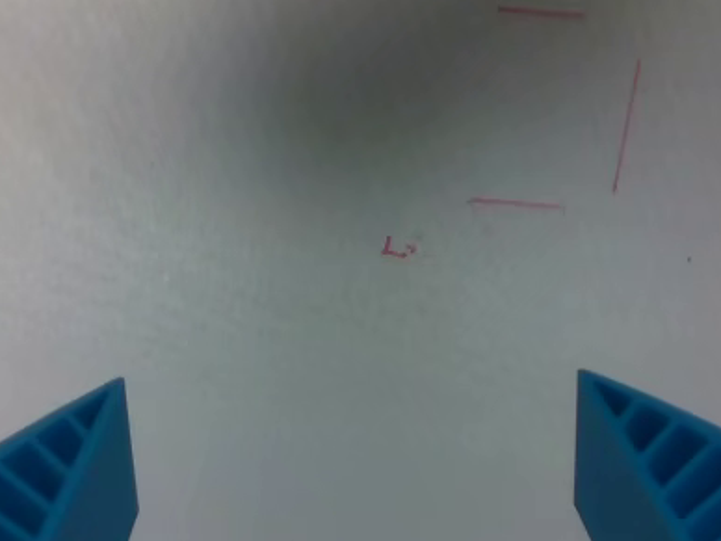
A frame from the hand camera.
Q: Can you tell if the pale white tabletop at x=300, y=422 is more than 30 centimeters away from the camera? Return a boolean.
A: True
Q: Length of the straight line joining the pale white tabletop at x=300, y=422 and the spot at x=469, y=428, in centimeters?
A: Around 6.5 centimeters.
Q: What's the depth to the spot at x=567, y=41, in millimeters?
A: Maybe 380 millimeters.
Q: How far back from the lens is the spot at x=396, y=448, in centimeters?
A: Looks like 43.5 centimeters.
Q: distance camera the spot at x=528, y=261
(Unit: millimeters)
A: Close to 408 millimeters.
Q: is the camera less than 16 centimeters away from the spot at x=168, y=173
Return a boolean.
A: False
